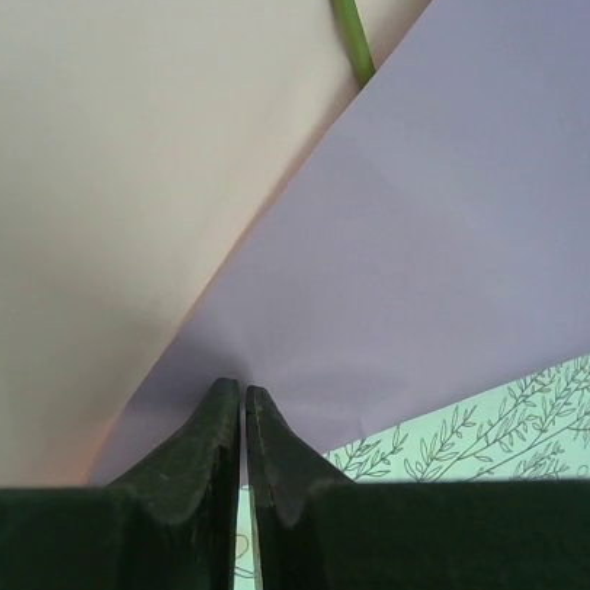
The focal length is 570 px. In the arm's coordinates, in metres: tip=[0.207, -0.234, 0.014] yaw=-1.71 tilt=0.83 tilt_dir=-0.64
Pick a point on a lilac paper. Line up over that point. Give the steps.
Lilac paper: pixel (494, 220)
Spot straight below the gripper: (240, 393)
Offset right in the image ≈ 0.091 m
Offset up in the image ≈ 0.044 m
Image right, in the arm's axes = (cos(yaw), sin(yaw)) = (cos(-1.71), sin(-1.71)) = (-0.139, -0.990)
Image up, in the arm's axes = (-sin(yaw), cos(yaw)) = (0.990, -0.139)
Move = offset right × image right + offset up × image up = 0.091 × (-0.139, -0.990) + 0.044 × (0.990, -0.139) = (0.031, -0.096) m
Goal = tip + move = (0.207, -0.234) + (0.031, -0.096) = (0.238, -0.330) m
Length of the move = √(0.031² + (-0.096)²) = 0.101 m
Lined up to begin with (within 0.02 m)? 0.101 ≥ 0.02, so no
